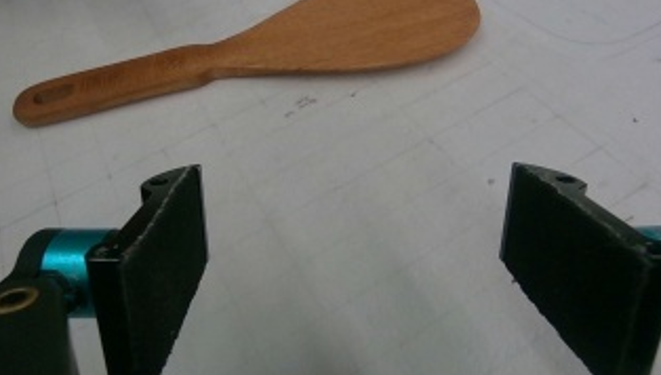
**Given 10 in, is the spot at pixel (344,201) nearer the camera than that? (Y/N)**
Y

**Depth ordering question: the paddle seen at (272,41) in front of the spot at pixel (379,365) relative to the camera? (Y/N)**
N

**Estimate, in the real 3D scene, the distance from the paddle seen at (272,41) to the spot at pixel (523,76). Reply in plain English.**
Roughly 4.5 in in a straight line.

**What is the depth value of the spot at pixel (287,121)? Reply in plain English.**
Its depth is about 7.7 in.

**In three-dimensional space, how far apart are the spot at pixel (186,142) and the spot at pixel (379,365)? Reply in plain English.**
4.7 in or so.

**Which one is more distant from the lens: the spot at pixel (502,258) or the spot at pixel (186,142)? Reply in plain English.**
The farther one is the spot at pixel (186,142).

